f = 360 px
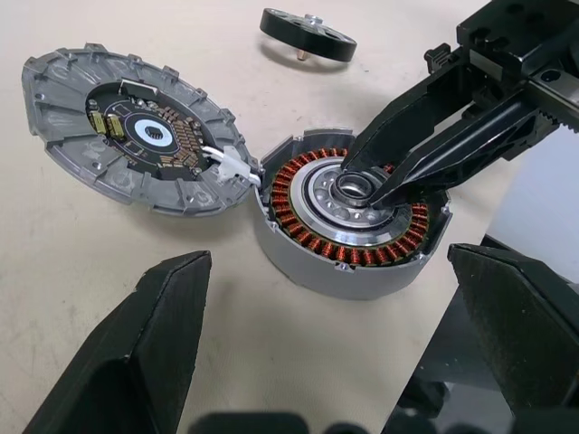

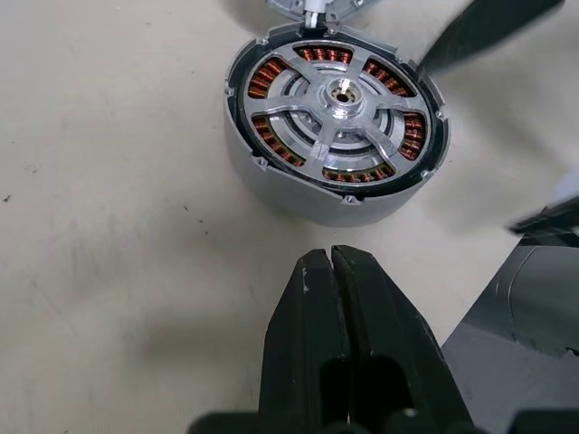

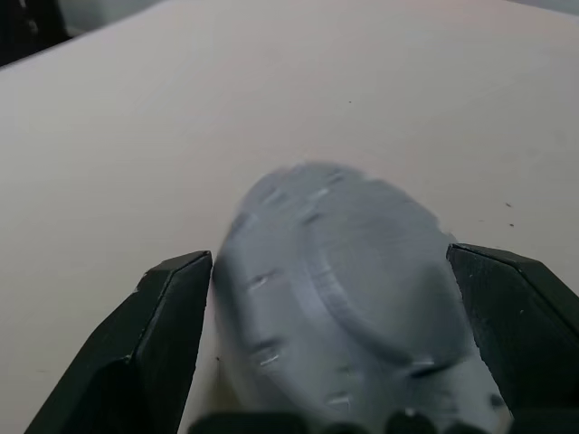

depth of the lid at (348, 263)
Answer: Approx. 9.8 cm
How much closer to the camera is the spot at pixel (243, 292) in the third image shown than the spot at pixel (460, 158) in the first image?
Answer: 4.2 cm
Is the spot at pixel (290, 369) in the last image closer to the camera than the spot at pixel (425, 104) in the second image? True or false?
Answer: True
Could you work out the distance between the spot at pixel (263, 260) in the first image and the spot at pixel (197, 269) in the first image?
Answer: Approx. 6.9 cm
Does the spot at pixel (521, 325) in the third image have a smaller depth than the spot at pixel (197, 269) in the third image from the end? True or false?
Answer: True
